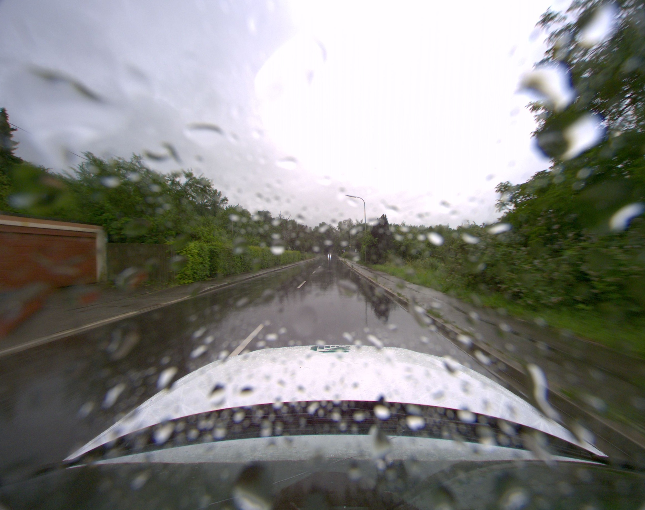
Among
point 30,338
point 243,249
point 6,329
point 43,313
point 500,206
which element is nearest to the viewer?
point 30,338

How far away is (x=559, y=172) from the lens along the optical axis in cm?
796

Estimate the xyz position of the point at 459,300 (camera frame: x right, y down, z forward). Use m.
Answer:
(3.95, 1.36, 7.16)

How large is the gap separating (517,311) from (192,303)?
1299 cm

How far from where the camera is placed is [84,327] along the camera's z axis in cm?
506

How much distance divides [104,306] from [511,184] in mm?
14731

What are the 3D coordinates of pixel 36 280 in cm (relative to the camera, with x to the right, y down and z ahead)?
(-1107, 102, 920)

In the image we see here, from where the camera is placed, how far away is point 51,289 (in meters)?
9.33

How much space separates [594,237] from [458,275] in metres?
3.29

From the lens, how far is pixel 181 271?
38.1 feet

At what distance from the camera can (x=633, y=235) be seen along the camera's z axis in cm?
514

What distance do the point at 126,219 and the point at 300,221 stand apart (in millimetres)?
51183

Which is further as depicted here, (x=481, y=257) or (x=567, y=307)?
(x=481, y=257)

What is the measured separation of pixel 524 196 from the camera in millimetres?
9211

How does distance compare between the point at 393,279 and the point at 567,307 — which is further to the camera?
the point at 393,279

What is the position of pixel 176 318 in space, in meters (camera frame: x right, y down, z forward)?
(-7.17, 3.03, 11.52)

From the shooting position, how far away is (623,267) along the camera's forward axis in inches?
169

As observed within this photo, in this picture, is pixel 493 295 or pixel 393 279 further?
pixel 393 279

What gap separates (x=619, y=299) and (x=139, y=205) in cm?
1733

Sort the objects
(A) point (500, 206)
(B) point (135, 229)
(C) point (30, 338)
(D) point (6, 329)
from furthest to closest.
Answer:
(B) point (135, 229)
(A) point (500, 206)
(D) point (6, 329)
(C) point (30, 338)

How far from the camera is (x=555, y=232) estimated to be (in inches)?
270

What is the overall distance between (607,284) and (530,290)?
1.52 metres

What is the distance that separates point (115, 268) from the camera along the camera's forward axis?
38.9 ft
